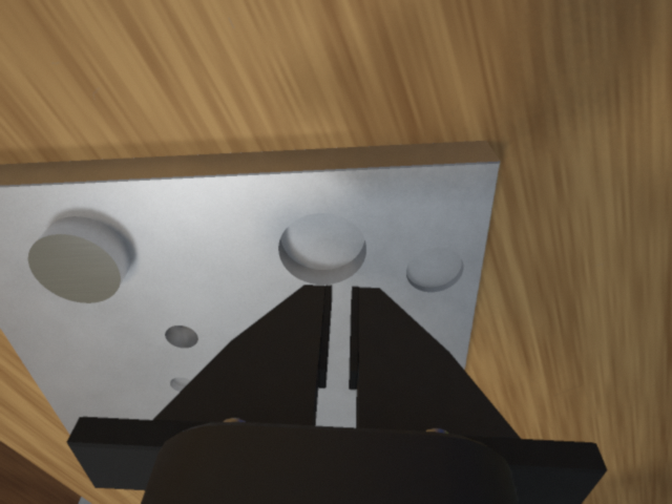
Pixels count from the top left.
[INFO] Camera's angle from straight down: 36°
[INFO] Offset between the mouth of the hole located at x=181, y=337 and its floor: 0.01 meters
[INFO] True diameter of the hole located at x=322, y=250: 0.03 meters
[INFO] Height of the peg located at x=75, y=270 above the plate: 0.01 meters
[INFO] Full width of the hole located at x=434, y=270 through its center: 0.02 meters
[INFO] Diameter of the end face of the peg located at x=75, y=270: 0.03 meters
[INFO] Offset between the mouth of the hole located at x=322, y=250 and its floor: 0.01 meters
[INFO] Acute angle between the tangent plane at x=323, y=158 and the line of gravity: 0°
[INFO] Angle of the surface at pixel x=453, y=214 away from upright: 90°
